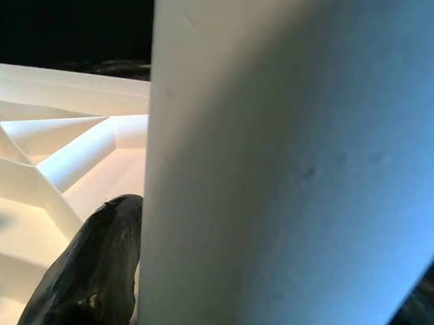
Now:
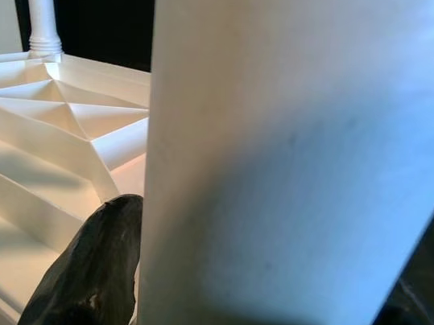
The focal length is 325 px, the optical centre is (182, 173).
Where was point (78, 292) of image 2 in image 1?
on the gripper
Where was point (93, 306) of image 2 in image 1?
on the gripper
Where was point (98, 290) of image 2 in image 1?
on the gripper
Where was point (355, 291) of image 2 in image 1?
out of view
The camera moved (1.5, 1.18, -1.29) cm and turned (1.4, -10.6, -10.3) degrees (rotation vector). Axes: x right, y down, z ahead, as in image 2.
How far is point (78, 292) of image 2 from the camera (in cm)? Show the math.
Match in image 1: it moves with the camera, so can't triangulate
Estimated depth: about 6.0 cm
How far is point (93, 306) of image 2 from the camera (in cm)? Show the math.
Match in image 1: it moves with the camera, so can't triangulate
Estimated depth: about 5.9 cm
